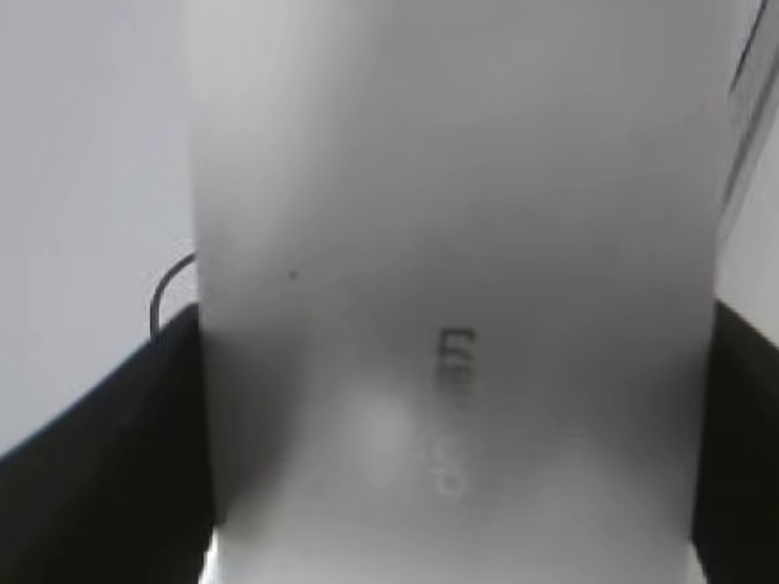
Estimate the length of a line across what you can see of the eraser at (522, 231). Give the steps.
Physical span ~ 5.8 cm
Opposite edges: (197, 231), (713, 231)
Apparent span = 713 - 197 = 516 px
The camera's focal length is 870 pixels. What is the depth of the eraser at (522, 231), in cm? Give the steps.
Distance = focal length * physical span / apparent span = 870 * 5.8 / 516 = 9.8 cm
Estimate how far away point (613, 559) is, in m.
0.11
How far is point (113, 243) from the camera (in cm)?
30.4
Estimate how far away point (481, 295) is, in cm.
9.9
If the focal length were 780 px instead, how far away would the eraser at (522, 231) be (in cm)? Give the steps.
Distance = focal length * physical span / apparent span = 780 * 5.8 / 516 = 8.8 cm
